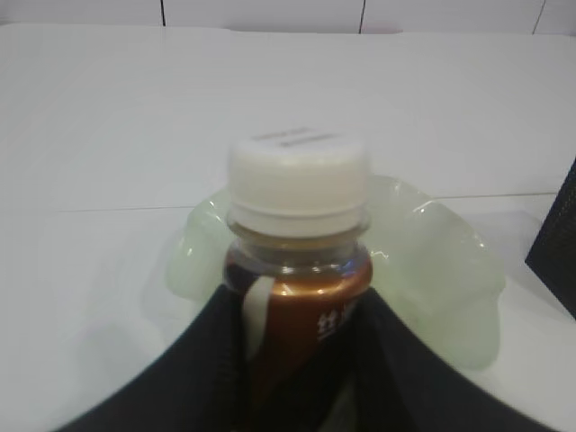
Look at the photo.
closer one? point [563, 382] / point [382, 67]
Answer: Point [563, 382]
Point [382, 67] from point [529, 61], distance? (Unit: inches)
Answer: About 11.6 inches
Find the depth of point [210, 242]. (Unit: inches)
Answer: About 12.5 inches
